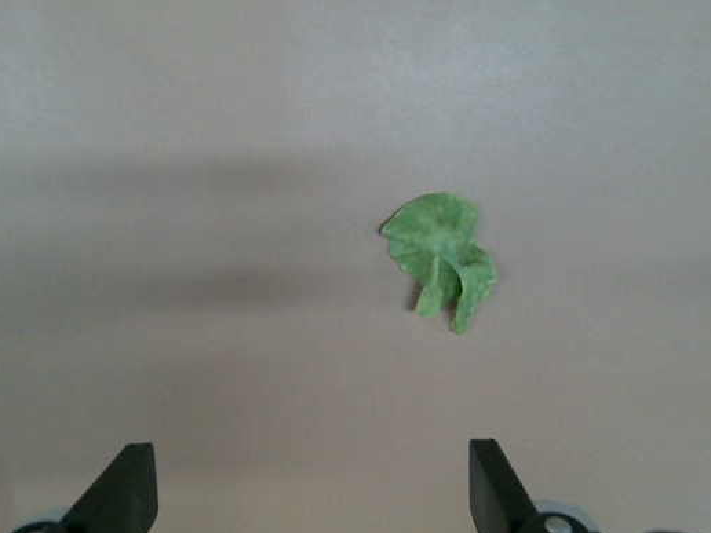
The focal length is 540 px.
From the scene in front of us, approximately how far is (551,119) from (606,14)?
3.62 inches

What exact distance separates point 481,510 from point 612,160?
0.41 m

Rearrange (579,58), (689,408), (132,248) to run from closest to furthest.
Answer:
(579,58), (132,248), (689,408)

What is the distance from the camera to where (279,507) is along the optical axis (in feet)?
1.82

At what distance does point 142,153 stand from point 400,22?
24.7 centimetres

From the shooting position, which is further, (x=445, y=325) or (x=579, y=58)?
(x=445, y=325)

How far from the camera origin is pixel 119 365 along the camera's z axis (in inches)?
20.22

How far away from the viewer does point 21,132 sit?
1.499 ft

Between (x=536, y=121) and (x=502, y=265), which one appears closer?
(x=536, y=121)

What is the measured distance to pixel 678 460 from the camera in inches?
21.15

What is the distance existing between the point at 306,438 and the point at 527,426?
0.22 meters

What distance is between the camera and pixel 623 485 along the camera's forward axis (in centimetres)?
54.5

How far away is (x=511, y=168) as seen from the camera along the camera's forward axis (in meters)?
0.46

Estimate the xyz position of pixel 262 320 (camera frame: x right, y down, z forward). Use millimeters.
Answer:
(-87, 50, 501)

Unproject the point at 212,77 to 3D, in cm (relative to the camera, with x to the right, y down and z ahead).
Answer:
(-12.1, -16.0, 44.5)

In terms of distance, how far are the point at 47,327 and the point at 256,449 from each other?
0.23 meters

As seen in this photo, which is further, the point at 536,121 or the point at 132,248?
the point at 132,248

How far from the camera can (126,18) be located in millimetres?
433

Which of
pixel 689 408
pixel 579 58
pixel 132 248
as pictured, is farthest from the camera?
pixel 689 408

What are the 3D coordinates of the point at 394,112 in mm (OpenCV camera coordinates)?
(33, -131, 452)

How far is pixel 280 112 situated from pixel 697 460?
0.53 meters

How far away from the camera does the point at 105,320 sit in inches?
19.75

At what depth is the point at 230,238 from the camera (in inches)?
18.93
